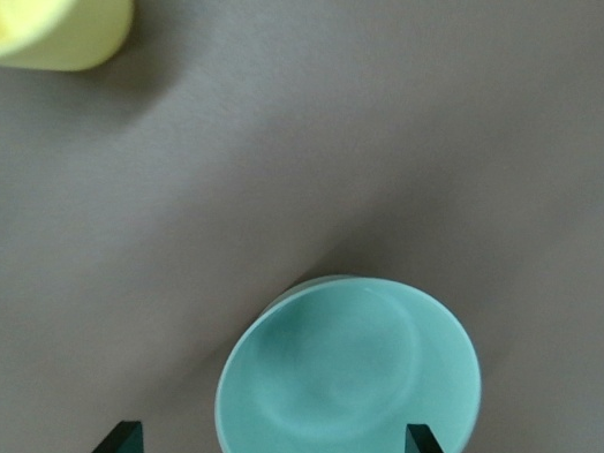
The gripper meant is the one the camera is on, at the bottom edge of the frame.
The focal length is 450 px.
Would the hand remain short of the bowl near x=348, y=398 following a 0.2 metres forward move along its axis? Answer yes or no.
No.
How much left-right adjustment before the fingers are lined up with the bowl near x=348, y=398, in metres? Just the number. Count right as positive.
0.034
